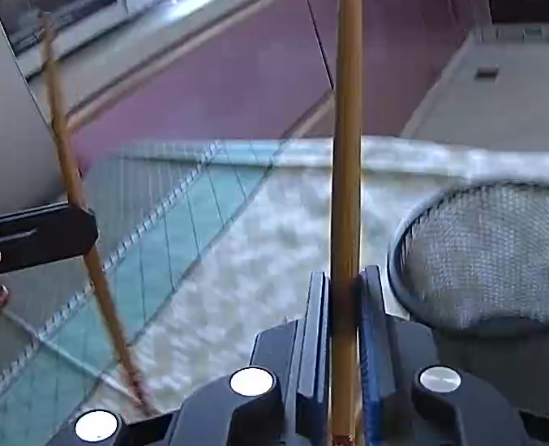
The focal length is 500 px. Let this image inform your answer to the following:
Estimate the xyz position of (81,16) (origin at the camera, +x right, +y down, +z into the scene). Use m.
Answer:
(-0.402, -0.400, 0.893)

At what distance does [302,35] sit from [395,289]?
1079 mm

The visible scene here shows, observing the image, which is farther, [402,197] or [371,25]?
[371,25]

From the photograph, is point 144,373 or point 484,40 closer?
point 144,373

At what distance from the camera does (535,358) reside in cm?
15.3

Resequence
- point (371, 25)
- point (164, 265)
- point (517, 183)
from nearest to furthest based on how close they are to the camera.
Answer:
point (517, 183) → point (164, 265) → point (371, 25)

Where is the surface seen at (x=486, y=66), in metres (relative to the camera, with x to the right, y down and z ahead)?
(0.961, -0.702, 2.040)

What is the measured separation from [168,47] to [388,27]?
36.84 inches

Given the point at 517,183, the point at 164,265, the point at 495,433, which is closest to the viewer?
the point at 495,433

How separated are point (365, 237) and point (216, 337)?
0.125 m

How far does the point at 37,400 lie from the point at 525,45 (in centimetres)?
245.1

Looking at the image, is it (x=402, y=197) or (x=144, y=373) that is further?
(x=402, y=197)

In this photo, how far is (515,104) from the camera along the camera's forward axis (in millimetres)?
1727

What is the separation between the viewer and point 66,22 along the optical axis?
87.4cm

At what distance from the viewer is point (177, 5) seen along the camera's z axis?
0.965m

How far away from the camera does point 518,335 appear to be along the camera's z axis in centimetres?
14.3

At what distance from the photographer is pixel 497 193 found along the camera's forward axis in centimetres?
20.0

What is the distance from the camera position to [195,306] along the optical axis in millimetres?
354

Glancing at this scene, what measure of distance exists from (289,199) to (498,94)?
1739 millimetres

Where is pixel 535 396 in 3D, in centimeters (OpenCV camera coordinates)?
(10.1, 7.3, 17.2)

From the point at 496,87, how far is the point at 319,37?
1046 mm

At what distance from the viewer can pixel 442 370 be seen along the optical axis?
8.1 centimetres

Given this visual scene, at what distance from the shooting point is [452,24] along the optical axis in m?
2.027
